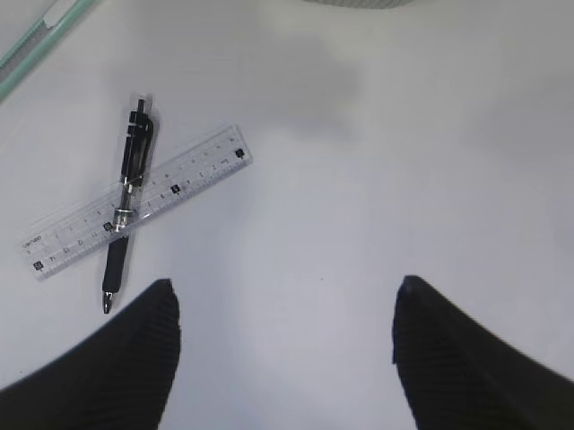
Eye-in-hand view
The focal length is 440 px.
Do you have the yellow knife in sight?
no
